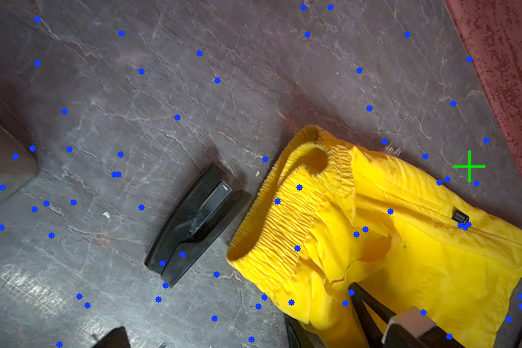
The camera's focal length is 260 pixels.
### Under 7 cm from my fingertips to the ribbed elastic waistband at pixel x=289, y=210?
No

